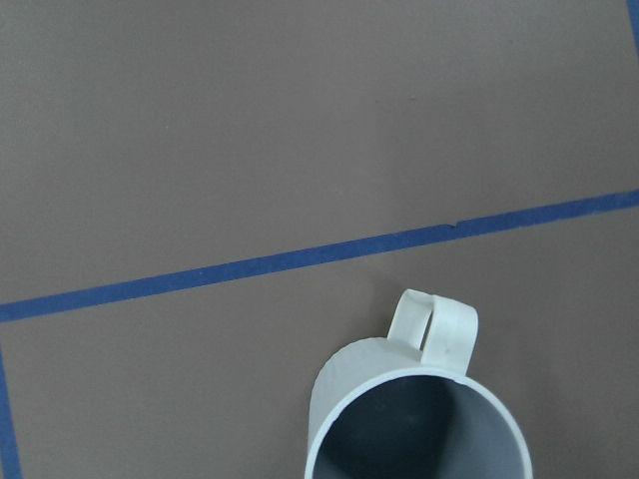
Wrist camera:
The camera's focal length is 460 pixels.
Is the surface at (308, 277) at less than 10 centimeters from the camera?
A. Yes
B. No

B

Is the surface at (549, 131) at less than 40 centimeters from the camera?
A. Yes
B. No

A

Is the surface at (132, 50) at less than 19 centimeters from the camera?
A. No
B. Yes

A

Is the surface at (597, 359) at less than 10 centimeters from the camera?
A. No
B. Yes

A

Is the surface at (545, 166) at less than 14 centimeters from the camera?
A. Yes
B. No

B

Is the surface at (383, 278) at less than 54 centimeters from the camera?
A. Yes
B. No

A

